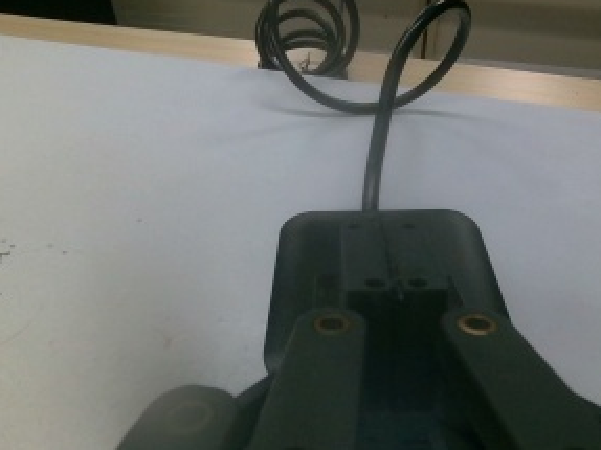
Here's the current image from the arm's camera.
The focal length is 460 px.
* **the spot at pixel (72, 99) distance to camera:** 34 centimeters
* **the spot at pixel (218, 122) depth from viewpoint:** 30 centimeters
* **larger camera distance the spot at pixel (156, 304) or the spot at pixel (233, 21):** the spot at pixel (233, 21)
